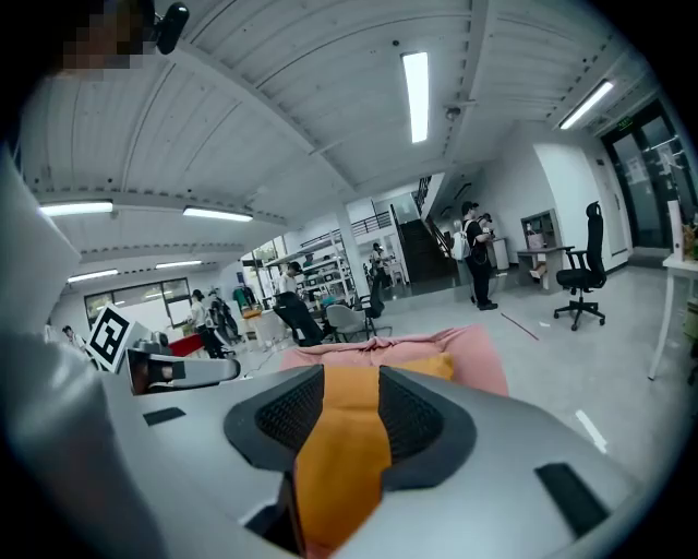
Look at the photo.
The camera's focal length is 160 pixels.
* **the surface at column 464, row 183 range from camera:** 347.0 cm
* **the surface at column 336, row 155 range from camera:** 211.6 cm
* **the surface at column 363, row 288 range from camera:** 348.0 cm
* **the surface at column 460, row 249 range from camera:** 216.5 cm
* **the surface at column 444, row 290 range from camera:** 305.3 cm
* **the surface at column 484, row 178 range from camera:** 284.2 cm
